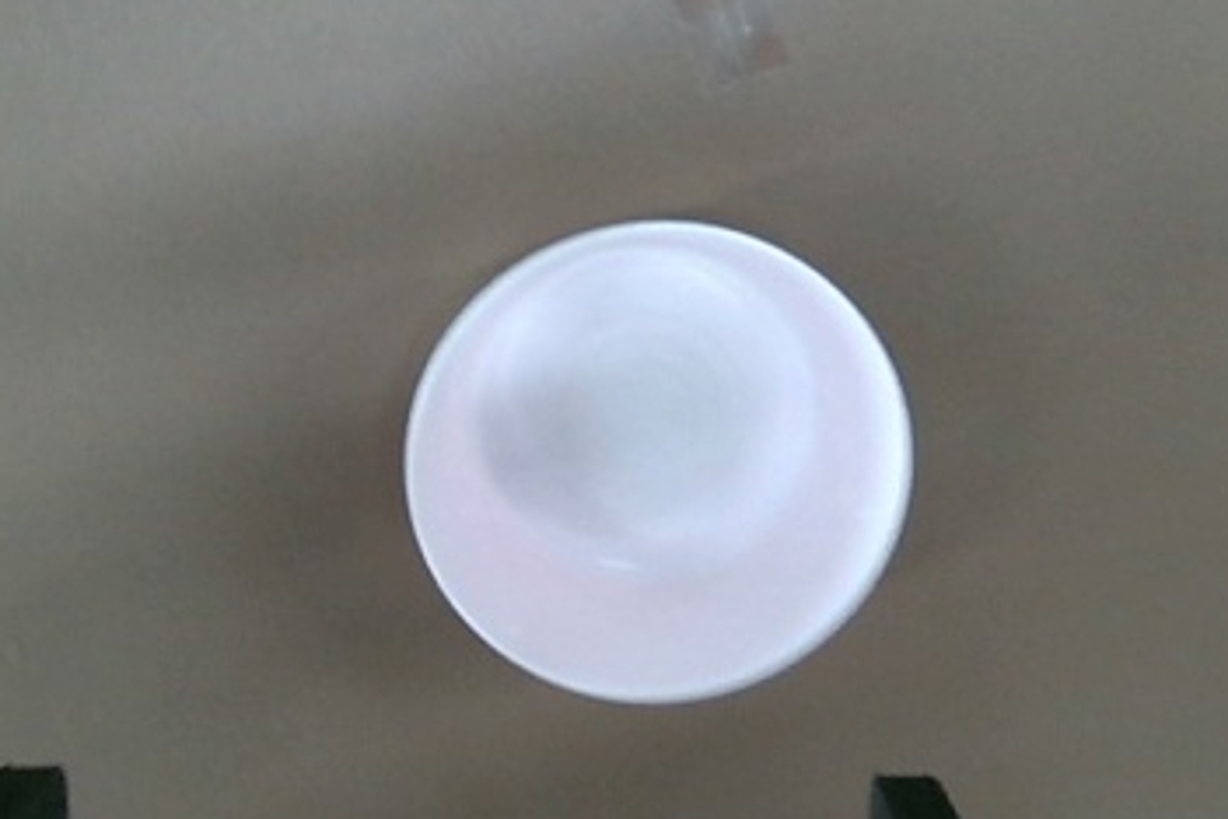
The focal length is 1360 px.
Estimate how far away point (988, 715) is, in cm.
38.9
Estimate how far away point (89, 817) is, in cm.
38.0
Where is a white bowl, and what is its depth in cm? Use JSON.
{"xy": [662, 439], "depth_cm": 36.6}
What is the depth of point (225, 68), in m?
0.340
